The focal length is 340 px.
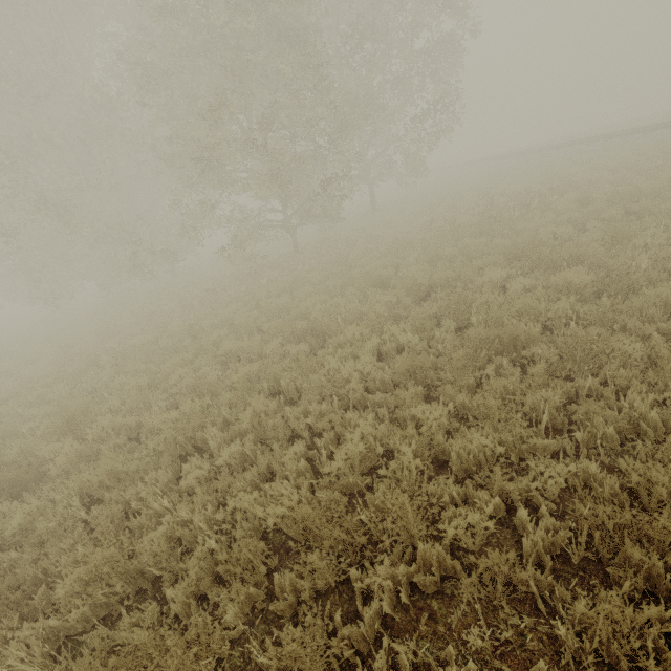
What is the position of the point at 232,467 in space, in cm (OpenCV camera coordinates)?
(-154, 196, 500)

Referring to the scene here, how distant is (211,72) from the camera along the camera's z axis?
13.7 meters

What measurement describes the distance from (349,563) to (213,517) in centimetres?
198

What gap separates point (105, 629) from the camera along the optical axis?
3.50 meters

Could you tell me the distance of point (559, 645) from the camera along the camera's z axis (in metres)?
2.47

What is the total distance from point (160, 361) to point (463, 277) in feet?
27.9

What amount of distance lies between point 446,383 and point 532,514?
2.13 meters

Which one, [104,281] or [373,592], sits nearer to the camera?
[373,592]

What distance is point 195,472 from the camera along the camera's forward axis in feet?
15.3

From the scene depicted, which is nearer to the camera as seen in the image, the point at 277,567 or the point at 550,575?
the point at 550,575

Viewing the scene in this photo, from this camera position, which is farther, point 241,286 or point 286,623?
point 241,286

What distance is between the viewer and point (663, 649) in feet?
7.23

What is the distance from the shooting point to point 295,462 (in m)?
4.34

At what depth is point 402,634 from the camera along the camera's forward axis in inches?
110

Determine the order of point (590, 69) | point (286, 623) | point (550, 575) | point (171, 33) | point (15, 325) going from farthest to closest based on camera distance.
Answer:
point (590, 69) > point (15, 325) > point (171, 33) > point (286, 623) > point (550, 575)

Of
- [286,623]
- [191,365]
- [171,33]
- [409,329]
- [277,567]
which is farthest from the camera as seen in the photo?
[171,33]

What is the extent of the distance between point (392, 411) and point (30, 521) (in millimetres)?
5806

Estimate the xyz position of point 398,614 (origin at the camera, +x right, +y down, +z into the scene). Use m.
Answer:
(0.55, 2.43, 2.92)

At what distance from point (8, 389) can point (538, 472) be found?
544 inches

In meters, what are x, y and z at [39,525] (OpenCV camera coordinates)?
(-3.88, 2.49, 4.39)

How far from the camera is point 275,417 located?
18.1ft
